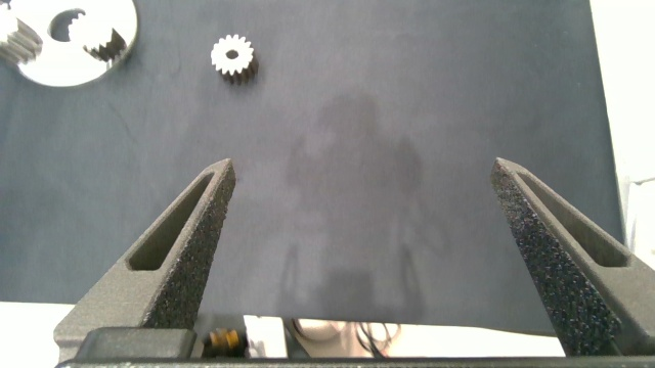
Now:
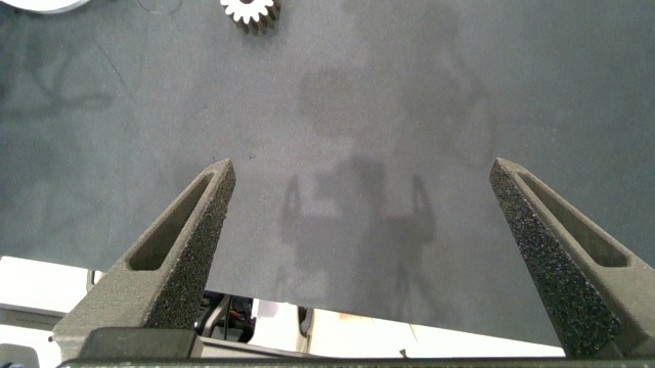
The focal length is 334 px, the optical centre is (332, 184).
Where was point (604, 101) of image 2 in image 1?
[519, 109]
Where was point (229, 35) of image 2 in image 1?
[218, 86]
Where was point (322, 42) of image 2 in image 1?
[293, 86]
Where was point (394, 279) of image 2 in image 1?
[378, 278]
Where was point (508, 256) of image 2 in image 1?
[475, 243]
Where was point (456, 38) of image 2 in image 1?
[397, 75]
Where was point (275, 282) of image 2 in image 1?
[266, 294]
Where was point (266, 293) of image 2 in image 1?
[257, 307]
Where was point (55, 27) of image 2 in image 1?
[75, 93]
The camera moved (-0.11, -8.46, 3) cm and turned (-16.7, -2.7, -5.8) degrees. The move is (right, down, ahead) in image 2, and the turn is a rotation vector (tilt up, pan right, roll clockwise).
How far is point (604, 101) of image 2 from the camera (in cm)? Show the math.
In image 1: (519, 109)
Lens distortion: small
Without the rotation = (519, 109) rotated by (16.7, 2.7, 5.8) degrees = (576, 16)
Parallax in y = 16 − 101 = -85 px
Pixels from centre = 16 − 184 = -168 px
Depth = (focal length × move down − pixels from centre × move ahead) / parallax = (334 × (-8.46) − (-168) × 3) / (-85) = (-2825.64 − (-504)) / (-85) = -2321.64 / (-85) = 27.3 cm
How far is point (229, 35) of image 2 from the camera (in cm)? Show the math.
In image 1: (218, 86)
Lens distortion: small
Without the rotation = (218, 86) rotated by (16.7, 2.7, 5.8) degrees = (237, -43)
Parallax in y = -43 − 35 = -78 px
Pixels from centre = -43 − 184 = -227 px
Depth = (focal length × move down − pixels from centre × move ahead) / parallax = (334 × (-8.46) − (-227) × 3) / (-78) = (-2825.64 − (-681)) / (-78) = -2144.64 / (-78) = 27.5 cm
